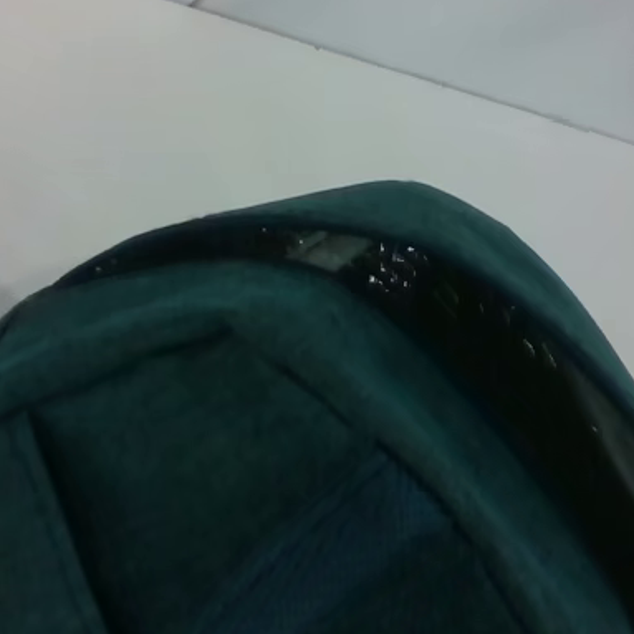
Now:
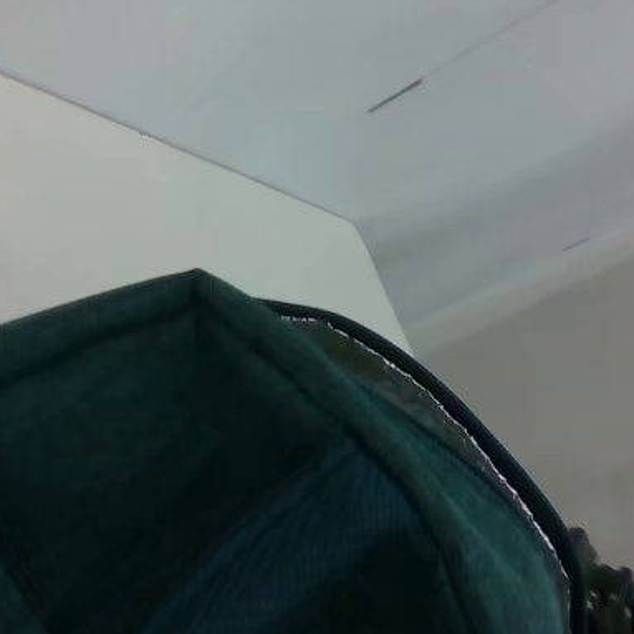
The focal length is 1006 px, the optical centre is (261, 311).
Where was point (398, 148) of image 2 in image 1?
out of view
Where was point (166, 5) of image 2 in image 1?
out of view
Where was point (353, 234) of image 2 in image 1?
out of view
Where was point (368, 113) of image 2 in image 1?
out of view
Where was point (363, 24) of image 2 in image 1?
out of view
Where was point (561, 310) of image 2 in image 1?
out of view
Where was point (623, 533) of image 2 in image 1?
out of view
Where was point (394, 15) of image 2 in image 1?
out of view
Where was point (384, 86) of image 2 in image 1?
out of view
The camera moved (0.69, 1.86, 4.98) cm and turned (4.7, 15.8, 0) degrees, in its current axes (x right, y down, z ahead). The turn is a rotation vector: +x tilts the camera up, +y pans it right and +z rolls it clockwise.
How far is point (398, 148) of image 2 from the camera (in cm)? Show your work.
Match in image 1: out of view, so can't triangulate
Estimated depth ≈ 80.1 cm
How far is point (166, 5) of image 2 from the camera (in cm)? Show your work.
Match in image 1: out of view, so can't triangulate
Estimated depth ≈ 50.7 cm
